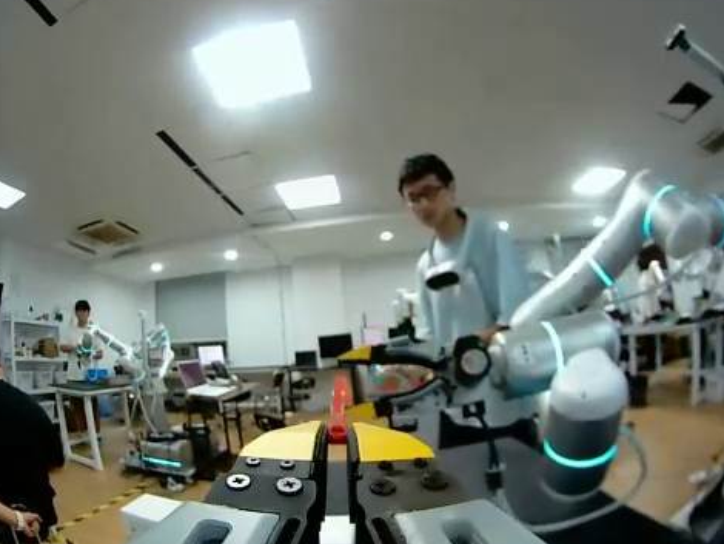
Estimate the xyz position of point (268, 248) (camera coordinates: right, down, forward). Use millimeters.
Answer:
(-1332, -337, 4551)

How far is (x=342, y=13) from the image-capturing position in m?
1.30

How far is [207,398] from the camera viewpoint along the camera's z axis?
6.624ft

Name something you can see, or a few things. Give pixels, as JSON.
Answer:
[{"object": "tape", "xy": [341, 402]}]

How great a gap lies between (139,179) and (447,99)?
105.65 inches

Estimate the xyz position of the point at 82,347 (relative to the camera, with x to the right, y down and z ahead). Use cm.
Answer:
(-230.6, 60.9, 191.5)

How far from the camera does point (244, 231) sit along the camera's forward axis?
12.899 ft

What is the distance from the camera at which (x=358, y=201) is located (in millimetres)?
3705

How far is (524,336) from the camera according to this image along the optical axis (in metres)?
0.40

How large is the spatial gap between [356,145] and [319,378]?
3483 millimetres

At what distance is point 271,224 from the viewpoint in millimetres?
4014

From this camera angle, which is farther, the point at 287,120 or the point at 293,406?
the point at 293,406

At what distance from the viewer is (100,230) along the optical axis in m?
3.07

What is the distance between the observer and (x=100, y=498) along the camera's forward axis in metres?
1.29

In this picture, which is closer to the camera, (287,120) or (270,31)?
(270,31)

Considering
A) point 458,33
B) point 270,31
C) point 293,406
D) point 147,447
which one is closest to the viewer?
point 270,31

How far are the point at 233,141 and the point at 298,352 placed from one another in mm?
3329

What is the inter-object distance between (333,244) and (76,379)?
12.981ft
